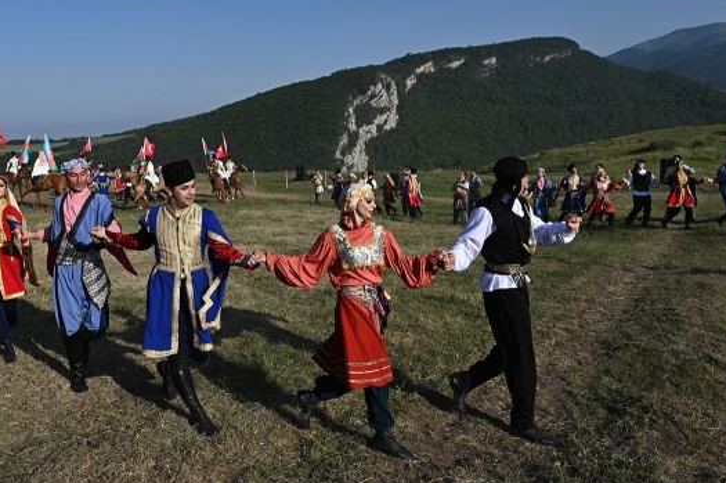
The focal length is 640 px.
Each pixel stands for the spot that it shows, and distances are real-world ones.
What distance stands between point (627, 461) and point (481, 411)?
4.10 feet

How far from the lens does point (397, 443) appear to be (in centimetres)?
527

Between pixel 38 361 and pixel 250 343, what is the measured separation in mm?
2448

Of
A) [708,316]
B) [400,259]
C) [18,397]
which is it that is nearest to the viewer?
[400,259]

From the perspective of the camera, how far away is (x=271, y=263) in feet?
16.2

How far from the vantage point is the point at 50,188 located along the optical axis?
952 inches

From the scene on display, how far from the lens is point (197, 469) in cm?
495

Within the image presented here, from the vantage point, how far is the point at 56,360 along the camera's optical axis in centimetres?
717

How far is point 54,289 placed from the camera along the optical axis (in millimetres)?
6240

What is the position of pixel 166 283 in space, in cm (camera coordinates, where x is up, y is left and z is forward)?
(-36, 170, 541)

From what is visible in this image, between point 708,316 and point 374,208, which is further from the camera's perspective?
point 708,316

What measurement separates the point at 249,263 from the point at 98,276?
226 centimetres

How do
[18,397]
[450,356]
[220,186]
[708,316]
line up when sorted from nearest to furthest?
[18,397] → [450,356] → [708,316] → [220,186]

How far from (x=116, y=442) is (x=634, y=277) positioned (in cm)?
917

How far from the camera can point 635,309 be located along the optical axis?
31.2ft

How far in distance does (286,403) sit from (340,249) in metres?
1.95

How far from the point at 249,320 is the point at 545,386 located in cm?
385

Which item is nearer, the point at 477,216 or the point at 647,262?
the point at 477,216

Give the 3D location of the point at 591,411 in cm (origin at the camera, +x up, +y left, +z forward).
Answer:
(-145, -195, 614)

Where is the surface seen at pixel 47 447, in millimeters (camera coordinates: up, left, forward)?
(-1698, 2619, 5229)

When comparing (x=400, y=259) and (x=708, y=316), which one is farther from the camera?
(x=708, y=316)

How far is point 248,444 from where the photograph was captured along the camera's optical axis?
17.5ft

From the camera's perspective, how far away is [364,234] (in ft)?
16.3
